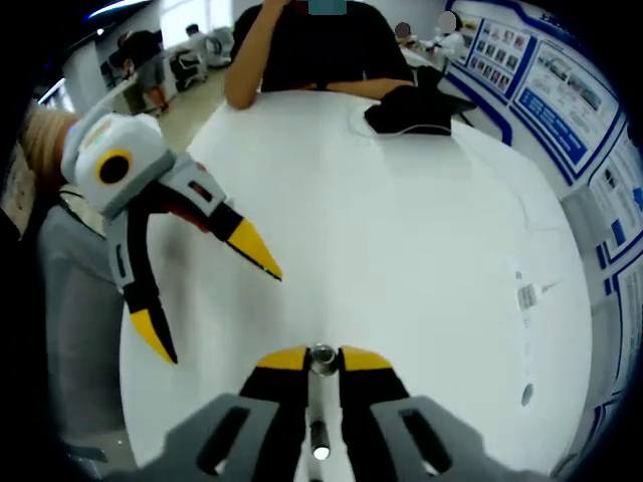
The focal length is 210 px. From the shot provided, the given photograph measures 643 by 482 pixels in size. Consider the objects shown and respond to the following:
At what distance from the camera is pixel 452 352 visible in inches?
7.45

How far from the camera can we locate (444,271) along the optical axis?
0.235 m

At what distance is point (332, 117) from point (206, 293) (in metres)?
0.379

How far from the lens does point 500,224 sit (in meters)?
0.287

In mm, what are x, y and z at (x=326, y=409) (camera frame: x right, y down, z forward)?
(1, 153, 159)

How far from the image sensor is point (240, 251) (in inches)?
5.31

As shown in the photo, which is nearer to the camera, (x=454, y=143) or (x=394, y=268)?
(x=394, y=268)

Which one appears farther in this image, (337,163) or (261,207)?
(337,163)

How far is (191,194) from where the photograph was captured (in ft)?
0.417

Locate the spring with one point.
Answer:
[323,353]

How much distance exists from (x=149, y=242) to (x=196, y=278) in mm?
105

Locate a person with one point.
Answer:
[302, 49]

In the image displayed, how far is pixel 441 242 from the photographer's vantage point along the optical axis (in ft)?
0.832

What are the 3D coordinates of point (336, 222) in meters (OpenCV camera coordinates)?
(0.013, -0.031, 0.252)

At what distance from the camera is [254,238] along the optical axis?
13.8cm

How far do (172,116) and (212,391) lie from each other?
115.71 inches

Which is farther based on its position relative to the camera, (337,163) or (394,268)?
(337,163)

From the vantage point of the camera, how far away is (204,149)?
0.992 ft

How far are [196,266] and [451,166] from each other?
453 mm
